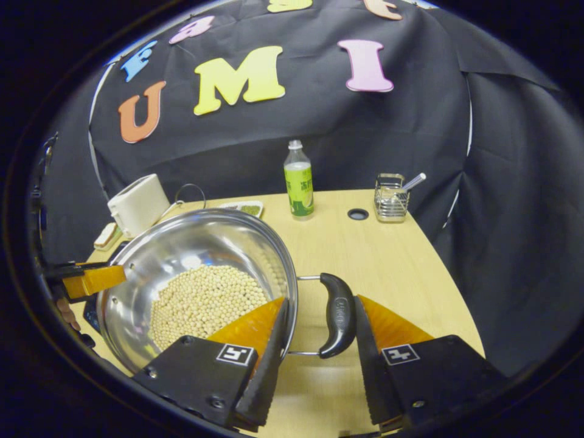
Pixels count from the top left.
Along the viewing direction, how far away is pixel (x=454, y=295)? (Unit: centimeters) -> Maybe 22.0 centimeters.
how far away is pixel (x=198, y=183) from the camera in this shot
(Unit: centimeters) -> I'd estimate 74.0 centimeters.
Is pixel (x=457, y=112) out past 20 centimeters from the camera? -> yes
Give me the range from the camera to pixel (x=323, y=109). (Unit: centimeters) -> Pixel (x=323, y=109) sits about 57.1 centimeters away.
